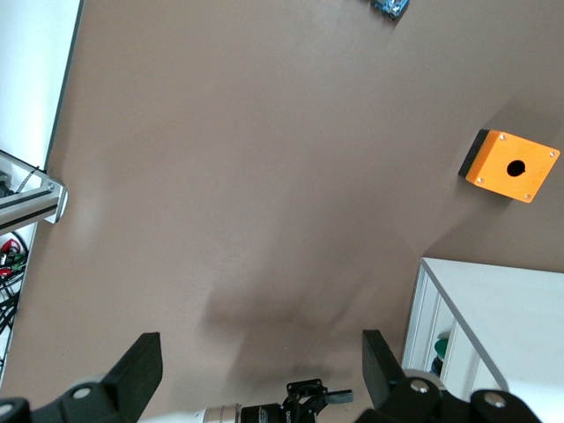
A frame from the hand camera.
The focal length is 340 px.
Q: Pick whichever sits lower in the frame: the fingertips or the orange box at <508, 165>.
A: the fingertips
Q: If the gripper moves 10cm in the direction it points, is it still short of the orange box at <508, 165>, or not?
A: yes
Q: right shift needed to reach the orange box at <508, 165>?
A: yes
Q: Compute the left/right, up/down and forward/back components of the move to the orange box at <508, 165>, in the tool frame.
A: right by 29.8cm, up by 8.9cm and forward by 27.5cm
